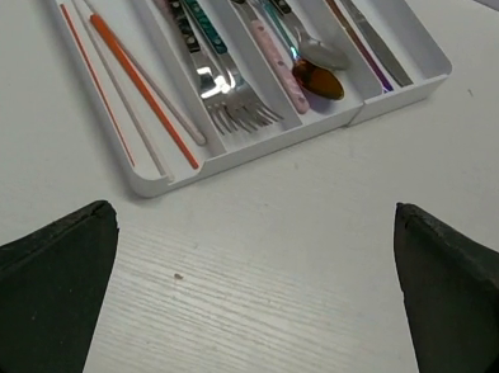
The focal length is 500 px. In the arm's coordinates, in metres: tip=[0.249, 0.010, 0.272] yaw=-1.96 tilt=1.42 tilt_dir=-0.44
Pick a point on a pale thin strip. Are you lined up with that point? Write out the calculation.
Pale thin strip: pixel (155, 152)
Where the gripper would land if it went straight down: (155, 351)
Offset right in the image: about -0.020 m
Offset up in the image: about 0.162 m
Image right, in the arm's axes = (cos(yaw), sin(yaw)) = (cos(-1.96), sin(-1.96)) = (-0.379, -0.925)
Image up, in the arm's axes = (-sin(yaw), cos(yaw)) = (0.925, -0.379)
Move = offset right * image right + offset up * image up = -0.020 * (-0.379, -0.925) + 0.162 * (0.925, -0.379) = (0.157, -0.043) m
Target = tip + move = (0.249, 0.010) + (0.157, -0.043) = (0.406, -0.033) m
Distance to move = sqrt(0.157^2 + (-0.043)^2) = 0.163 m
Lined up (within 0.02 m)? 0.163 >= 0.02, so no
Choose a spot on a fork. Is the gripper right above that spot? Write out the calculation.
Fork: pixel (213, 88)
Where the gripper would land if it went straight down: (155, 351)
Offset right in the image: about 0.025 m
Offset up in the image: about 0.238 m
Image right, in the arm's axes = (cos(yaw), sin(yaw)) = (cos(-1.96), sin(-1.96)) = (-0.379, -0.925)
Image up, in the arm's axes = (-sin(yaw), cos(yaw)) = (0.925, -0.379)
Move = offset right * image right + offset up * image up = 0.025 * (-0.379, -0.925) + 0.238 * (0.925, -0.379) = (0.211, -0.113) m
Target = tip + move = (0.249, 0.010) + (0.211, -0.113) = (0.460, -0.103) m
Distance to move = sqrt(0.211^2 + (-0.113)^2) = 0.239 m
Lined up (within 0.02 m)? 0.239 >= 0.02, so no
